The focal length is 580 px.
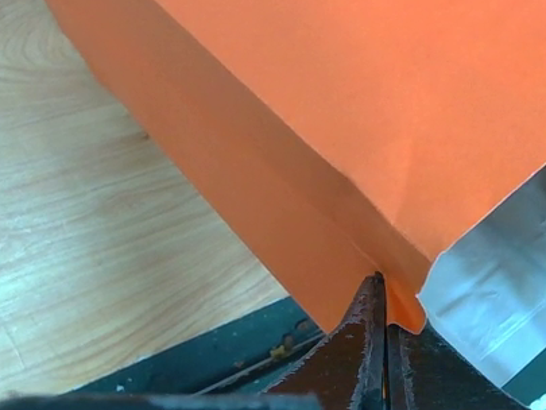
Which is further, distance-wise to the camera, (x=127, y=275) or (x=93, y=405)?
(x=127, y=275)

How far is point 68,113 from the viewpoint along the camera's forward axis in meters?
0.321

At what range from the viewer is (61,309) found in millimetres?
324

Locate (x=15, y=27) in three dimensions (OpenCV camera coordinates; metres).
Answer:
(-0.122, -0.086, 0.313)

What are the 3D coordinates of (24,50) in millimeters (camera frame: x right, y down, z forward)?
(-118, -75, 315)

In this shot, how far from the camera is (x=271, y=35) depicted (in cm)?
12.2

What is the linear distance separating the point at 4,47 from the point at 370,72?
0.252 metres

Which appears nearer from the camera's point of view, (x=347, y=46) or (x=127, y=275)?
(x=347, y=46)

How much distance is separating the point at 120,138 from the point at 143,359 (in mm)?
120

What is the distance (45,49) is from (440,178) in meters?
0.267

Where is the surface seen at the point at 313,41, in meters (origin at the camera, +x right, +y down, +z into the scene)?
(0.008, -0.033, 0.119)

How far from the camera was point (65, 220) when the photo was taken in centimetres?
32.3

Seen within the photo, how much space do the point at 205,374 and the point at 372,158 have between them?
0.933 ft

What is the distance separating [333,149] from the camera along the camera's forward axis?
0.355 ft

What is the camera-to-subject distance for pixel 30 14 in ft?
1.032

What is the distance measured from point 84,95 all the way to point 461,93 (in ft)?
0.832

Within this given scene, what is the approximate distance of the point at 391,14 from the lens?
0.386 feet

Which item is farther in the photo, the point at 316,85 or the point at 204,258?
the point at 204,258

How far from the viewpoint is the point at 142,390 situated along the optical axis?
0.354 metres

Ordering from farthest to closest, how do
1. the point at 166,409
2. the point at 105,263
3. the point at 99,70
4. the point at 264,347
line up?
the point at 264,347
the point at 105,263
the point at 99,70
the point at 166,409

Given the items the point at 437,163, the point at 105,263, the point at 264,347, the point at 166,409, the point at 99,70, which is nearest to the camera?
the point at 166,409

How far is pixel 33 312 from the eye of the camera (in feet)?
1.052
